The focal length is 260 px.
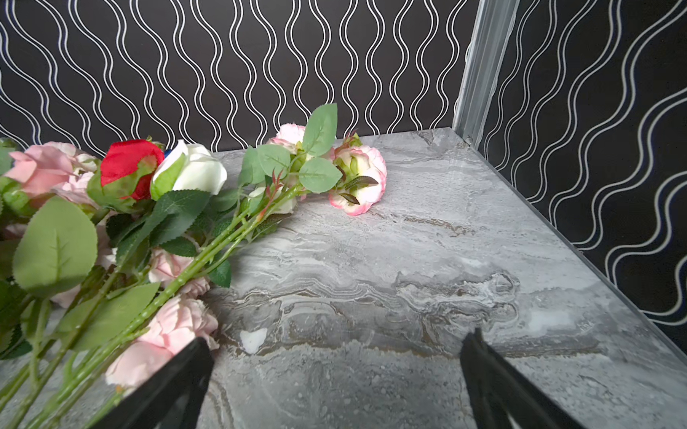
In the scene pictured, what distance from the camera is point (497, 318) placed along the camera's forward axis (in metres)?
0.206

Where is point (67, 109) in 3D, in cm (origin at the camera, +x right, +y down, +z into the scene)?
(-44.8, -16.0, 39.6)

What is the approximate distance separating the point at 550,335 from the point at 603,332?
3.8 cm

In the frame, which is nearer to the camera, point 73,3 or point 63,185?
point 63,185

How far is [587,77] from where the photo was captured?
270mm

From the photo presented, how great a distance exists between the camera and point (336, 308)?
216 millimetres

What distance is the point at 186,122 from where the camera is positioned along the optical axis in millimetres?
428

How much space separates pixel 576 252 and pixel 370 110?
0.336 metres

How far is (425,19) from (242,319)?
441mm

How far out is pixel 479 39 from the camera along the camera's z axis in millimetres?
391

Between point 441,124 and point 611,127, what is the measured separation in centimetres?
25.0

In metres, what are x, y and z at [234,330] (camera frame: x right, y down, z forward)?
(-0.087, 0.086, 0.204)

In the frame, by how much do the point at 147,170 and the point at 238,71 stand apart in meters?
0.258

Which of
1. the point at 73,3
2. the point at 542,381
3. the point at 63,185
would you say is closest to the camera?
the point at 542,381

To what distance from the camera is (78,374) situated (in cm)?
14.4

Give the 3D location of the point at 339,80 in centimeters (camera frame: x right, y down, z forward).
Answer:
(-0.8, -20.8, 41.5)

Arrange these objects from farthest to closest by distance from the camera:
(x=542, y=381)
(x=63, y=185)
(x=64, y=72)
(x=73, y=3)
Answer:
(x=64, y=72)
(x=73, y=3)
(x=63, y=185)
(x=542, y=381)

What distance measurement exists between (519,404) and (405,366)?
126 millimetres

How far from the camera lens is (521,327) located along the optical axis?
20.0 cm

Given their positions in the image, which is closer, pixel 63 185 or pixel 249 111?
pixel 63 185

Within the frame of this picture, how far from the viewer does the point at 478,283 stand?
8.99 inches

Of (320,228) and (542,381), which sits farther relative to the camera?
(320,228)

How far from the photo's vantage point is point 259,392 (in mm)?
175
